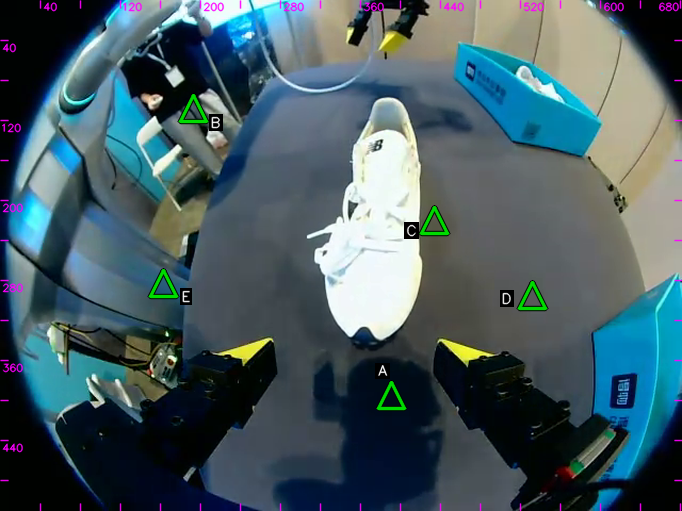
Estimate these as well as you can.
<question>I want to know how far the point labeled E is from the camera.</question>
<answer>About 458 mm</answer>
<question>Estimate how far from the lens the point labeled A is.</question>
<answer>About 214 mm</answer>
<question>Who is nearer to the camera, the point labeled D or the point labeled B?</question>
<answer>The point labeled D</answer>
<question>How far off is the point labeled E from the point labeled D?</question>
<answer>About 815 mm</answer>
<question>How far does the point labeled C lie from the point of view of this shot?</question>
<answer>About 291 mm</answer>
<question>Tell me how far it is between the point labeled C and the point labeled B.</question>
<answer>About 1455 mm</answer>
